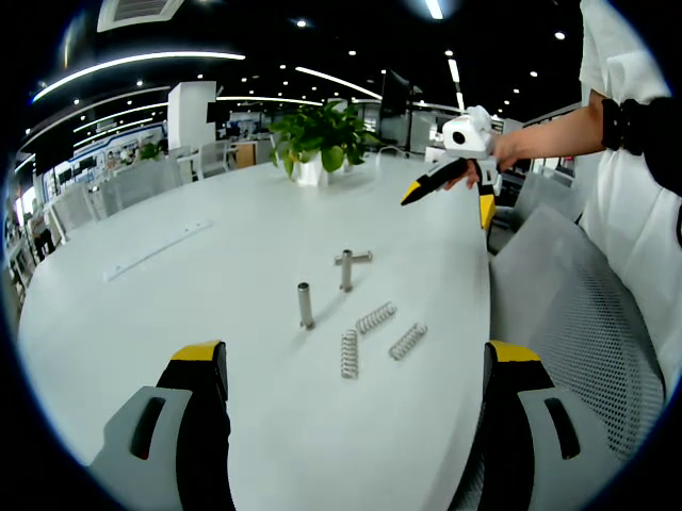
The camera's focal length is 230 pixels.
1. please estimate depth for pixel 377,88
~197.6 in.
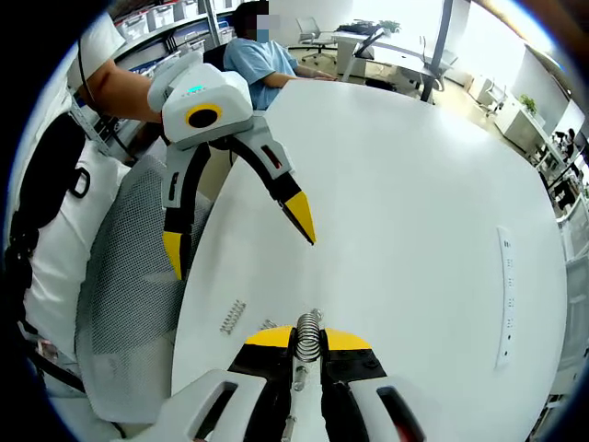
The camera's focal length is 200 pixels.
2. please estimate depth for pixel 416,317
~8.8 in.
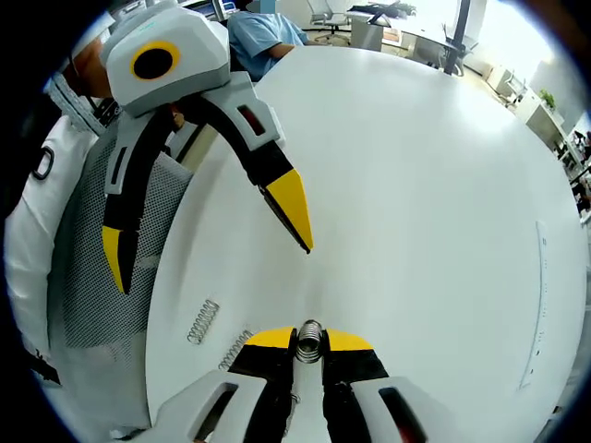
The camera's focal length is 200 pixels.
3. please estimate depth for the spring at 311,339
~3.9 in.
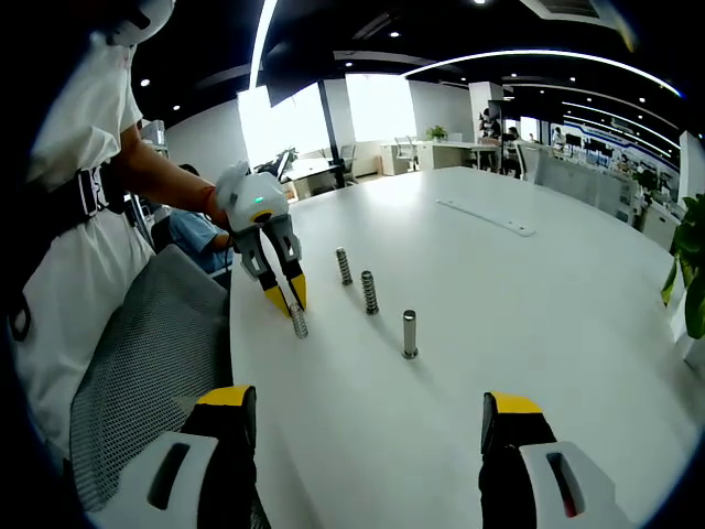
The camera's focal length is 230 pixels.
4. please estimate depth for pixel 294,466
~5.9 in.
